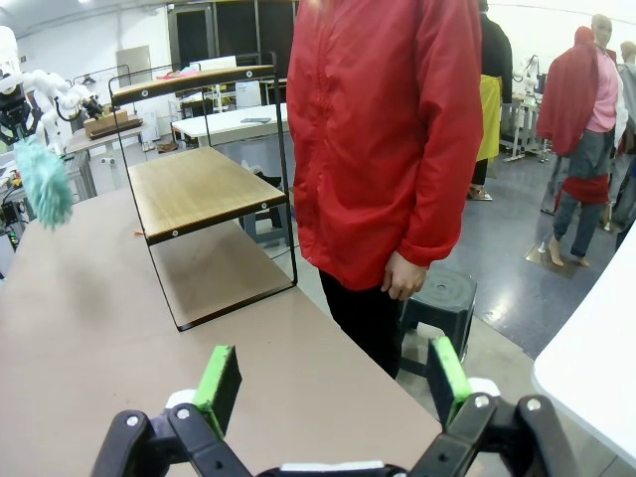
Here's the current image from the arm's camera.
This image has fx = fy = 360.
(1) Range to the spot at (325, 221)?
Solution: 72 cm
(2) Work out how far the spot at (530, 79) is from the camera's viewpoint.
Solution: 380 cm
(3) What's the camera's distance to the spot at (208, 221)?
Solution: 46 cm
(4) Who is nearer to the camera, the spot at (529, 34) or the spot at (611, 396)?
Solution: the spot at (611, 396)
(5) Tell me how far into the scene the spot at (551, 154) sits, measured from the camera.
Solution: 415 cm
